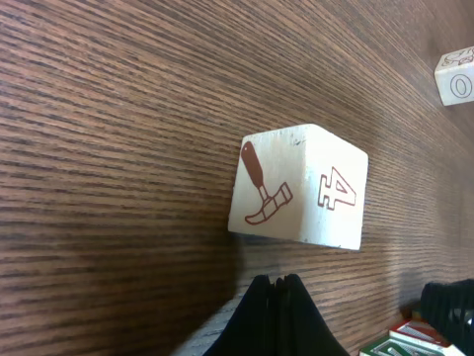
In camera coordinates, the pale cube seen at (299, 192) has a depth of 81mm.
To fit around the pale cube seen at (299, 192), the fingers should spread 39mm.
